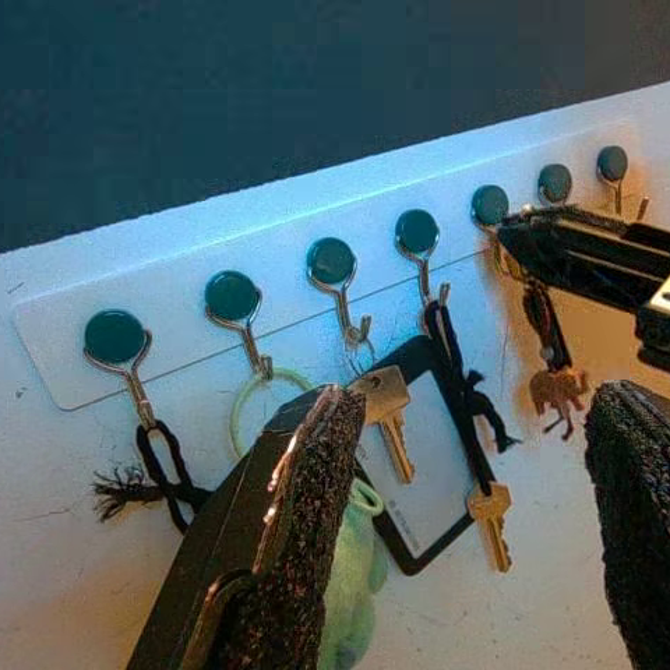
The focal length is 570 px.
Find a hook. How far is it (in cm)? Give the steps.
Pixel: (490, 210)
Edges: (485, 186), (504, 274)
Apparent size = sqrt((504 - 485)^2 + (274 - 186)^2) = 90 px
True size ≈ 4.3 cm
Distance = focal length * true size / apparent size = 570 * 4.3 / 90 = 27.2 cm
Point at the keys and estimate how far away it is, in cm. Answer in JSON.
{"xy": [490, 507], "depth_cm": 28.3}
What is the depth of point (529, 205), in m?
0.286
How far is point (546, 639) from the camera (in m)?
0.325
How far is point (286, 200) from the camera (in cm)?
23.1
